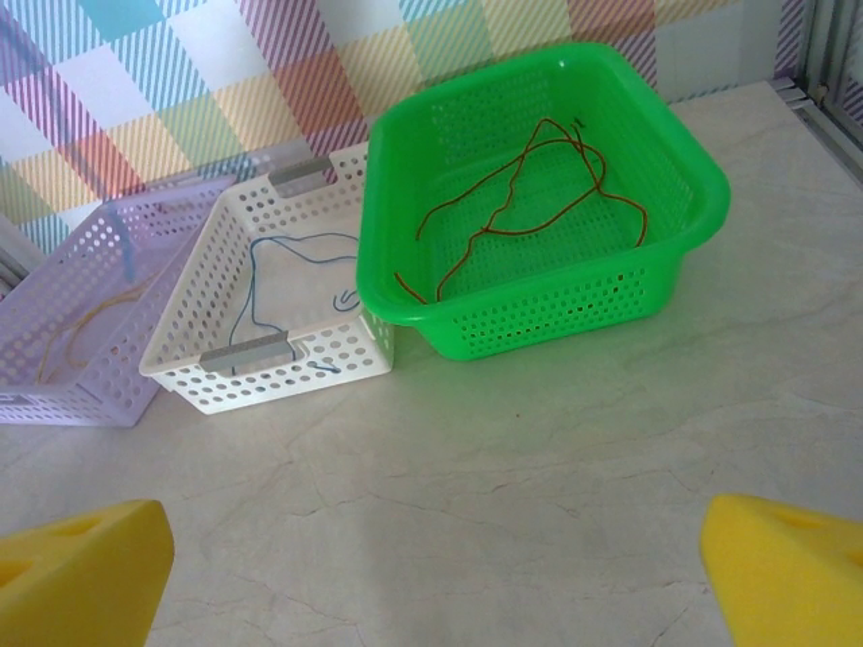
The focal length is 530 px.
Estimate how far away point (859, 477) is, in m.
0.292
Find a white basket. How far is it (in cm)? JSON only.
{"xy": [328, 347], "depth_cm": 42.1}
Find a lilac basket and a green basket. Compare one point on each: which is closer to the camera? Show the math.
Lilac basket: pixel (132, 243), depth ≈ 79.1 cm
Green basket: pixel (573, 276), depth ≈ 33.8 cm
Comparison: 33.8 < 79.1
Closer: green basket
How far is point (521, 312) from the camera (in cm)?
38.0
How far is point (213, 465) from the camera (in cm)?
45.4
